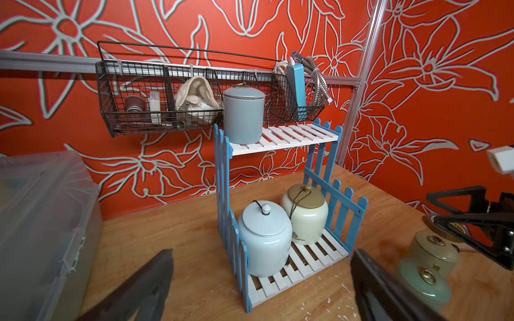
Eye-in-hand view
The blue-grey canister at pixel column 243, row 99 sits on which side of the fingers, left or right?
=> Left.
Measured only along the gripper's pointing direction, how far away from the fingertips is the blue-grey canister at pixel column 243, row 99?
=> 9.9 in.
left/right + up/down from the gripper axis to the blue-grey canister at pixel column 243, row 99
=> Left: 1.1 in / up: 1.1 in.
